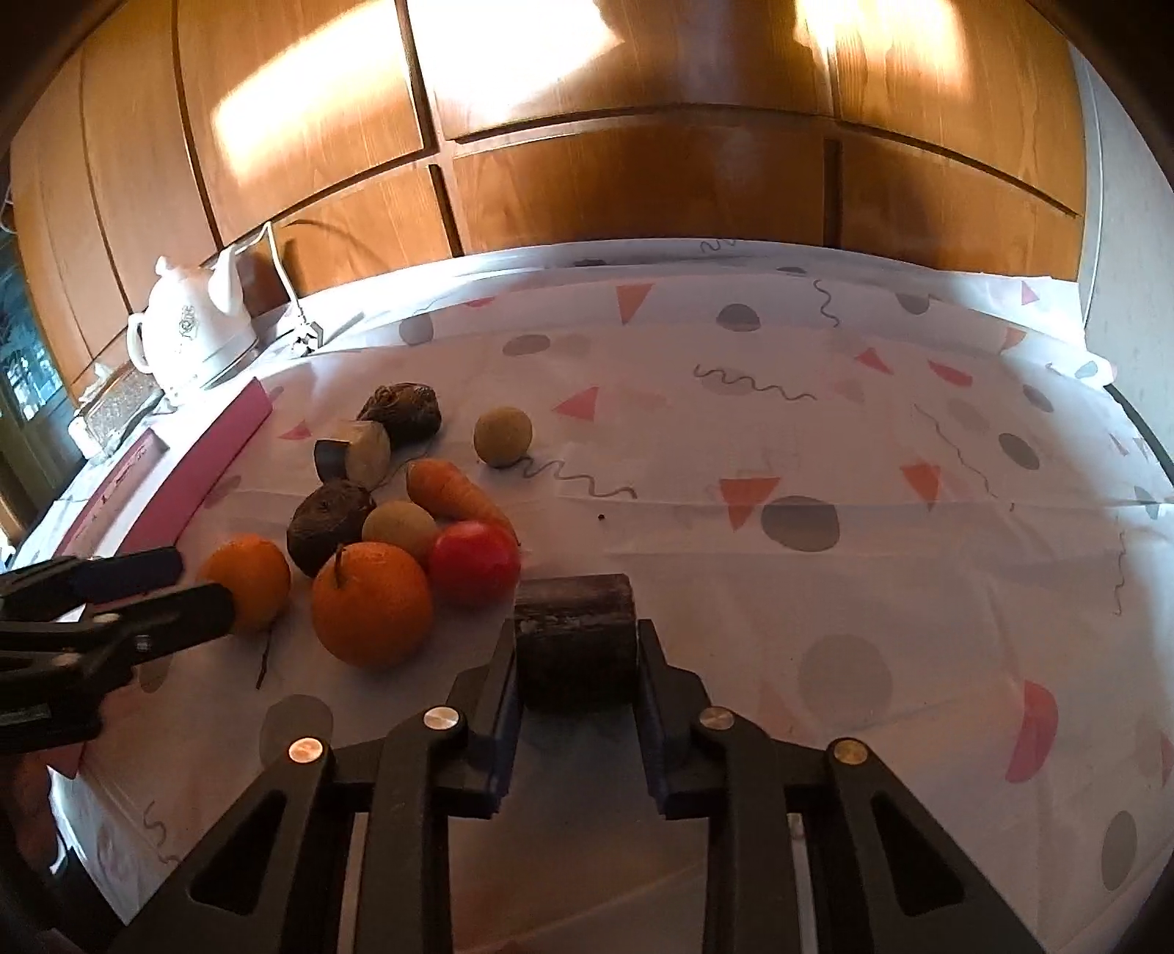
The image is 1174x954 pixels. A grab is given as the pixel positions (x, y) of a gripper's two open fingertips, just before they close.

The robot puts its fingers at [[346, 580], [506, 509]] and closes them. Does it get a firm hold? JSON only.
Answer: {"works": false, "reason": "slips"}

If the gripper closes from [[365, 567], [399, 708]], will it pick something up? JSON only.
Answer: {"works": true}

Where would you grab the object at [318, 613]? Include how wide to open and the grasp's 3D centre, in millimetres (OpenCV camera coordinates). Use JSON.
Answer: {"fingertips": [[313, 651], [459, 591]], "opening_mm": 55, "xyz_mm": [-61, 35, 130]}

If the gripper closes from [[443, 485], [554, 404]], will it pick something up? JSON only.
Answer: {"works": false, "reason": "blocked"}

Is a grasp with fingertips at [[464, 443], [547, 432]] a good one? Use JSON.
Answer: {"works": true}

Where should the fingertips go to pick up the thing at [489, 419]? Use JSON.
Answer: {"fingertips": [[442, 439], [576, 443]]}

